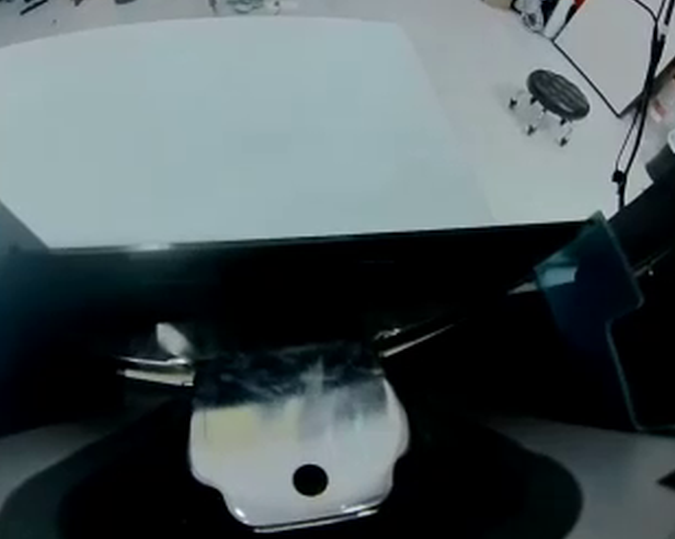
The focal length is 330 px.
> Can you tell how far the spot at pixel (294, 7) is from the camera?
233.2 cm
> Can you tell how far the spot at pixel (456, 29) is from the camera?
248.4 cm
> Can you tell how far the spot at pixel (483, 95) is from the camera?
206.5 cm
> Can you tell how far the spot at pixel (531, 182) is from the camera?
174.2 cm
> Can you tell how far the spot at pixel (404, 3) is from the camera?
261.5 cm
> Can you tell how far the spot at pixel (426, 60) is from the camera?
217.6 cm
